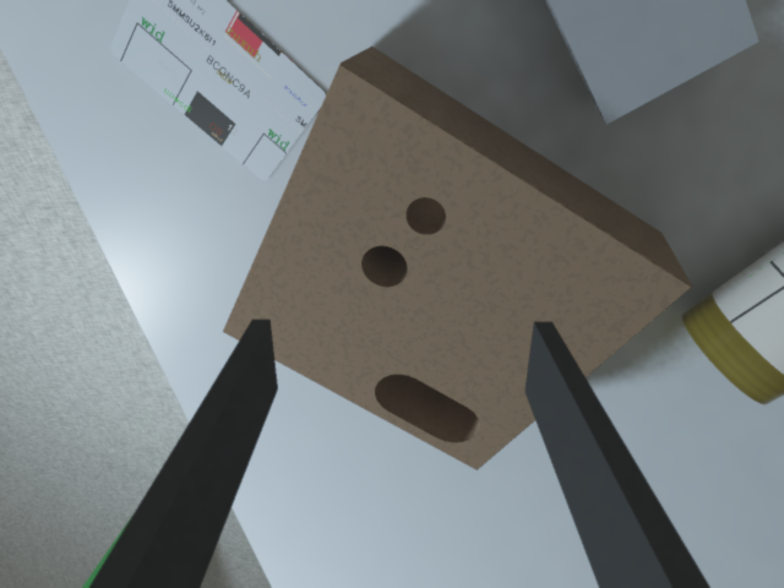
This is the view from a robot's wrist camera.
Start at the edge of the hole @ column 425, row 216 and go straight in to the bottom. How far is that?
0.7 centimeters

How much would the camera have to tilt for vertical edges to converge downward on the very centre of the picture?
35 degrees

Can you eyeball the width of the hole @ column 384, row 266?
1.9 centimeters

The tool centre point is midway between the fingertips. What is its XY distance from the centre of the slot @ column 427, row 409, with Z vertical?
9.5 centimeters

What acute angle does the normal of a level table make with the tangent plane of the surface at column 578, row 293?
90 degrees

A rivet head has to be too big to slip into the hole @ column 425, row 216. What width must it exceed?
1.5 centimeters

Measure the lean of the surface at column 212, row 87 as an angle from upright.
90 degrees

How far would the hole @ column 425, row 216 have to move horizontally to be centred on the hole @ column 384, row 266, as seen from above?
2.8 centimeters

